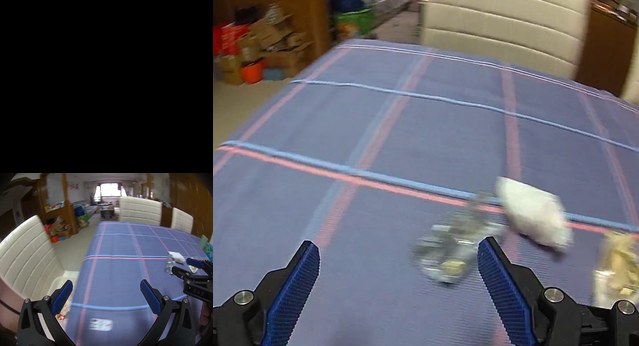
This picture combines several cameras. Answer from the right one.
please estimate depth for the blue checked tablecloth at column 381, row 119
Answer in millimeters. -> The camera is 310 mm from the blue checked tablecloth at column 381, row 119.
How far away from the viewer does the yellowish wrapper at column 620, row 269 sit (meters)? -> The camera is 0.172 m from the yellowish wrapper at column 620, row 269.
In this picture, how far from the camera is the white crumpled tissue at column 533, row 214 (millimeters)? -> Its depth is about 198 mm.
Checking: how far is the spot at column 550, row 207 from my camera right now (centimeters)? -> It's about 20.3 cm away.
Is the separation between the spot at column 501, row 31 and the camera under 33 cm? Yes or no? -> No.
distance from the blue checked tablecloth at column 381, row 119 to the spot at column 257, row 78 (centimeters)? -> Best guess: 220.6 cm.
